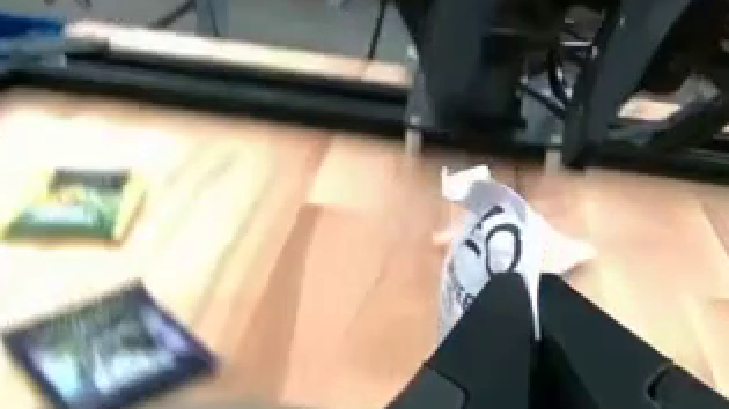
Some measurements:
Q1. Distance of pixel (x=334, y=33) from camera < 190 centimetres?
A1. No

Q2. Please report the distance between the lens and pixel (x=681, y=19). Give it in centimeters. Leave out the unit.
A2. 17.7

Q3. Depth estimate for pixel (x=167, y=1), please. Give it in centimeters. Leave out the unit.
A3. 342.5

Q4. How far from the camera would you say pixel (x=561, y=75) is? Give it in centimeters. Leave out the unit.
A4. 58.3

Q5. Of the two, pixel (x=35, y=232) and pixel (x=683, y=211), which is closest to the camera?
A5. pixel (x=35, y=232)

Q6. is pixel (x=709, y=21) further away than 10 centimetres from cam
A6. Yes

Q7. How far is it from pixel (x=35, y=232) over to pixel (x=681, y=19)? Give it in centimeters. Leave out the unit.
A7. 36.4

